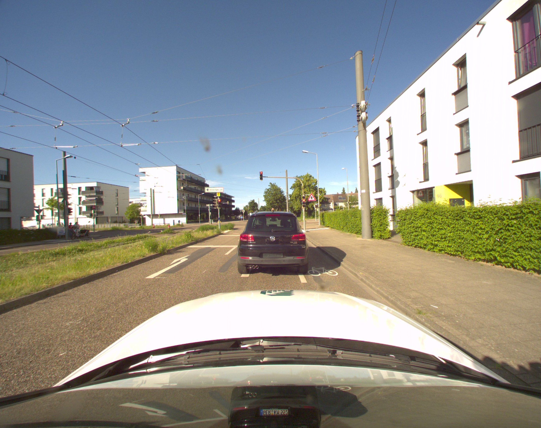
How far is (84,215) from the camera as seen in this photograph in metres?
58.3

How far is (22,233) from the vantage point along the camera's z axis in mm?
17831

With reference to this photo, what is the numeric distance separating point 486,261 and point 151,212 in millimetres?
64889

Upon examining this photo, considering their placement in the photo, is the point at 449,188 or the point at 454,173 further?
the point at 449,188

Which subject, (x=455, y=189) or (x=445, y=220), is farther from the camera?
(x=455, y=189)

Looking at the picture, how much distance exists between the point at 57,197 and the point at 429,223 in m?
87.0

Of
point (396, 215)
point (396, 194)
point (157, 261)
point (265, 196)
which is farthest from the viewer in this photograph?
point (265, 196)

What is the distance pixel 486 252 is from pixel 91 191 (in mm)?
78796

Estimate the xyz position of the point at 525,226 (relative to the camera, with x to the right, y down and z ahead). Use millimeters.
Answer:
(5298, 277, 4270)

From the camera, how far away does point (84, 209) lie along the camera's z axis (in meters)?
59.1

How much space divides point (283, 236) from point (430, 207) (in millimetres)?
5367

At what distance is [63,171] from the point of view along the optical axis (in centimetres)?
2396

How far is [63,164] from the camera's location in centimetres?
2395

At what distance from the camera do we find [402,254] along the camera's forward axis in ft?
21.4

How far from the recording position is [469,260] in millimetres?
5371

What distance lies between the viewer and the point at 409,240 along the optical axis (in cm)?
807

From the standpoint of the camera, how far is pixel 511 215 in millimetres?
4454

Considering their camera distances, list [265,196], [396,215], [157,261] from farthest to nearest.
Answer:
[265,196] → [396,215] → [157,261]

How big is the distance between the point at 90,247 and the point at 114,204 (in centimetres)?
6891

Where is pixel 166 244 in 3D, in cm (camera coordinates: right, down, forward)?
(-476, 139, 892)

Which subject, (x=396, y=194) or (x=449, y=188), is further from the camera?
(x=396, y=194)

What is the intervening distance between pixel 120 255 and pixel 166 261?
1858 mm

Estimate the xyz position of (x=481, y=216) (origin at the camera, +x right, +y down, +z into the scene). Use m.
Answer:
(5.25, 0.10, 5.12)
